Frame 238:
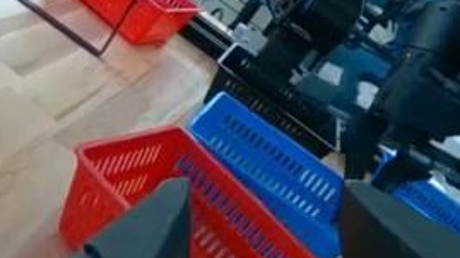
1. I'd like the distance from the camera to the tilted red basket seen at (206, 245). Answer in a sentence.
I'd say 38.3 cm.
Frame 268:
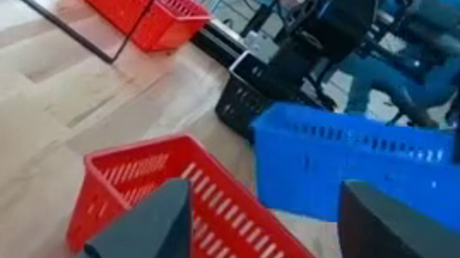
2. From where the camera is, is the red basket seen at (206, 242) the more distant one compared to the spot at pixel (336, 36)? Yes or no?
No
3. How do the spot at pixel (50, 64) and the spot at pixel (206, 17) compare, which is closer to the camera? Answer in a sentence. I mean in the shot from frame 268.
The spot at pixel (50, 64) is closest.
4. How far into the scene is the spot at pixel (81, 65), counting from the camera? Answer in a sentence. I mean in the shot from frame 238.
The camera is 50.6 cm from the spot at pixel (81, 65).
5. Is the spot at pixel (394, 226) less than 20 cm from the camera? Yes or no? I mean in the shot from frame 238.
Yes
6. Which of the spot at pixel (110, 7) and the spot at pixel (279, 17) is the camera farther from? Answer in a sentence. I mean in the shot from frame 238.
The spot at pixel (279, 17) is more distant.
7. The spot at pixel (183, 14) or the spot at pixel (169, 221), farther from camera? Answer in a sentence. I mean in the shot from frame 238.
The spot at pixel (183, 14) lies farther out.
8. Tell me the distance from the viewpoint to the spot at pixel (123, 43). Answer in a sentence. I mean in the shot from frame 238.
I'd say 60.7 cm.
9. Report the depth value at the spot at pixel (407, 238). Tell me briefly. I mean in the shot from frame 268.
7.9 cm.
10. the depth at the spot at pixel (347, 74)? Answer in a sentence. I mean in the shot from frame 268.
I'd estimate 77.3 cm.
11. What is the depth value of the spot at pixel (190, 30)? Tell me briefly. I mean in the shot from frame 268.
Maybe 68.1 cm.
